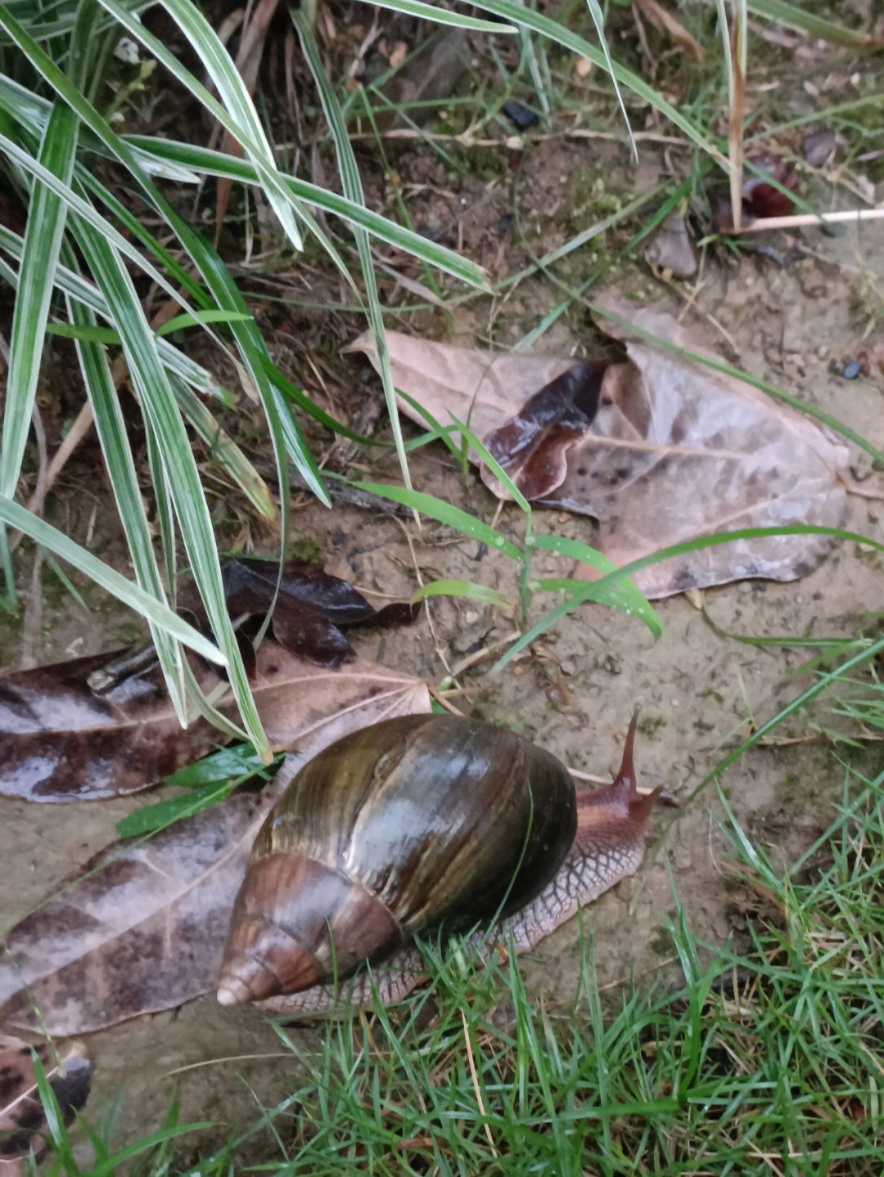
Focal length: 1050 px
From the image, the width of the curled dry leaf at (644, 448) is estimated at 54 millimetres.
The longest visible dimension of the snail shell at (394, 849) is 75 millimetres.
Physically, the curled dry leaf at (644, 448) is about 116 millimetres in length.
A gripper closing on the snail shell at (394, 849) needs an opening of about 41 millimetres.
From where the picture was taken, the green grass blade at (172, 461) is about 191 millimetres away.
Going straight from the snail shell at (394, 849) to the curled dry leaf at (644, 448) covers 105 millimetres.
